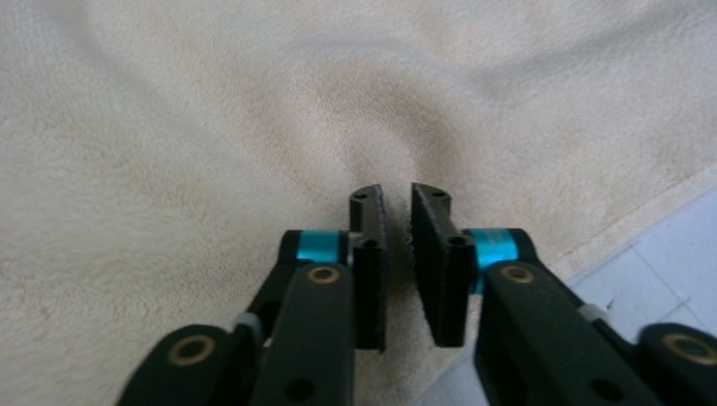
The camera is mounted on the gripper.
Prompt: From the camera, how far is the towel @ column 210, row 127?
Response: I'd estimate 129 millimetres.

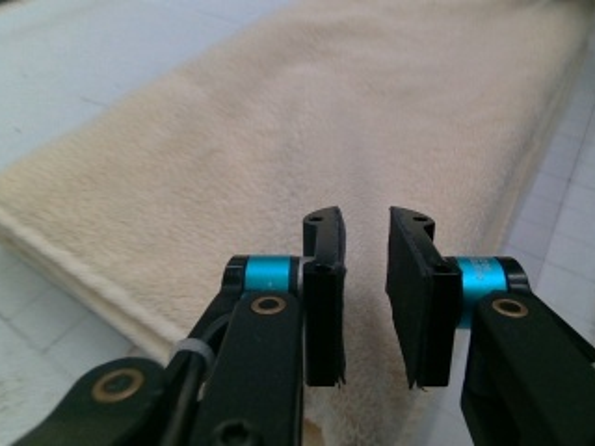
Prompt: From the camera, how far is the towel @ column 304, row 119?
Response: I'd estimate 209 millimetres.

